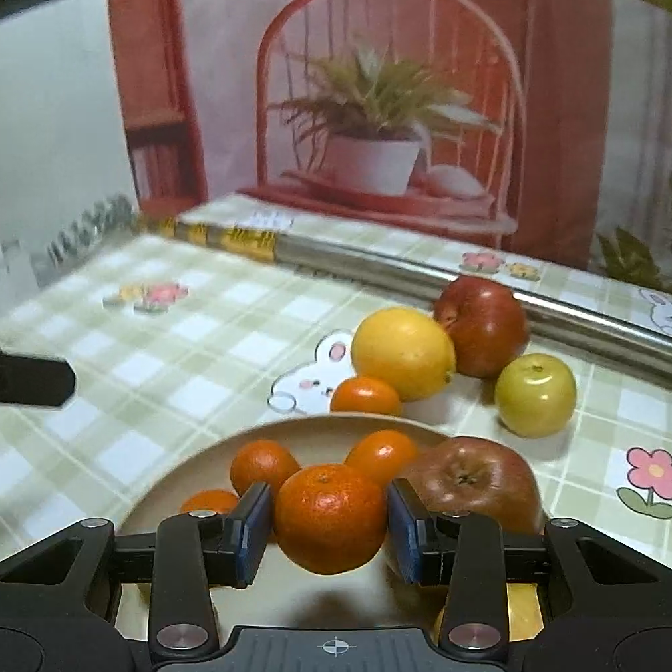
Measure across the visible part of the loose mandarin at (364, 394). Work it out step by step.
Actual size ≈ 3.6 cm
Opposite edges: (332, 392), (399, 397)
Size in pixels = √((399 - 332)² + (397 - 392)²) = 67 px
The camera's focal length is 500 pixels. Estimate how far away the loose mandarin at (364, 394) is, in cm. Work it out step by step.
Distance = focal length · actual size / size in pixels = 500 · 3.6 / 67 = 26.9 cm
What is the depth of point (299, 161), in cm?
73.9
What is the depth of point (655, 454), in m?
0.250
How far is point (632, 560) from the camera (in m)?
0.069
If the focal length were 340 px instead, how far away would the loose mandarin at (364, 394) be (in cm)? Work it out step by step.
Distance = focal length · actual size / size in pixels = 340 · 3.6 / 67 = 18.3 cm
